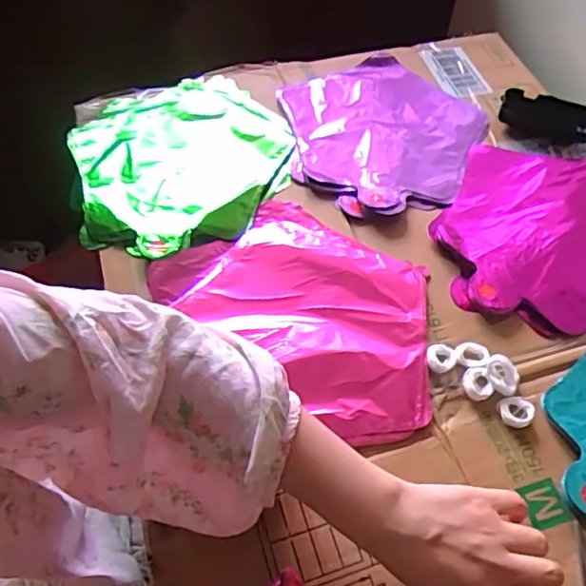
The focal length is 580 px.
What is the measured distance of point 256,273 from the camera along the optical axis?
1.855 feet

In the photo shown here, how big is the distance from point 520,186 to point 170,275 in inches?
15.48

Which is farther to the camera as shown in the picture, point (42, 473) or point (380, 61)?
point (380, 61)

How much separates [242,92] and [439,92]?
9.86 inches

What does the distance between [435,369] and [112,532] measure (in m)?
0.355

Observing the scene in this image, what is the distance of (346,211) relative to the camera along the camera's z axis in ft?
2.028

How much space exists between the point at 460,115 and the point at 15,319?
588 millimetres

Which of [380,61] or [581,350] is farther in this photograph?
[380,61]

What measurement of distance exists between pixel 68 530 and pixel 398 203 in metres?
0.429

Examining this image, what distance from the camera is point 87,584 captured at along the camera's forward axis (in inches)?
16.02

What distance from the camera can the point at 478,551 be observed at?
0.373 metres

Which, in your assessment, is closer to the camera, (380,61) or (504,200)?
(504,200)

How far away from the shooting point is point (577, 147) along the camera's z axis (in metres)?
0.694

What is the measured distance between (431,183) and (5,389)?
18.94 inches

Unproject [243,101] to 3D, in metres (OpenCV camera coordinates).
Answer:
(-0.062, -0.240, 0.728)

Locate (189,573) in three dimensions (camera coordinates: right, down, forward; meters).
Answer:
(-0.076, 0.207, 0.430)

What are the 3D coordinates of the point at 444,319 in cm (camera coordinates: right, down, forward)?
(14.3, 2.5, 55.0)

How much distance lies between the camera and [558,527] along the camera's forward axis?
0.442m

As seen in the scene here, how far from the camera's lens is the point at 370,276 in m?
0.562

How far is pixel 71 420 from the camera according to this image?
375mm

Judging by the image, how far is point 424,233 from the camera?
59.8cm

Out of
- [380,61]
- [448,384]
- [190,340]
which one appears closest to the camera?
[190,340]

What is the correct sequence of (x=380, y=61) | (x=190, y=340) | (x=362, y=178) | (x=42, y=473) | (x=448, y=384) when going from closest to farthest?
(x=190, y=340) < (x=42, y=473) < (x=448, y=384) < (x=362, y=178) < (x=380, y=61)
